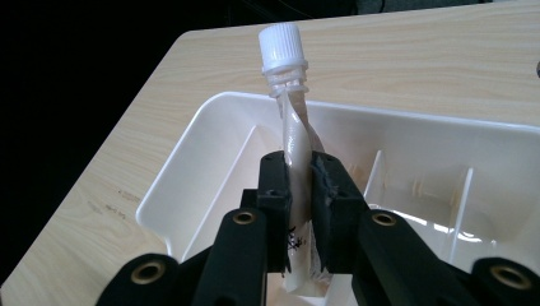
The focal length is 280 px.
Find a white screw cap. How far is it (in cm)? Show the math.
Position in the image: (280, 41)
Opposite edges: (279, 23), (284, 65)
Apparent span = √((284 − 279)² + (65 − 23)²) = 42 px
True span ≈ 1.5 cm
Depth = focal length × true span / apparent span = 280 × 1.5 / 42 = 10.0 cm
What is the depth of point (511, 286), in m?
0.05
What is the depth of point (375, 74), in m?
0.29
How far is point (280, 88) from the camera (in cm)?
9.9
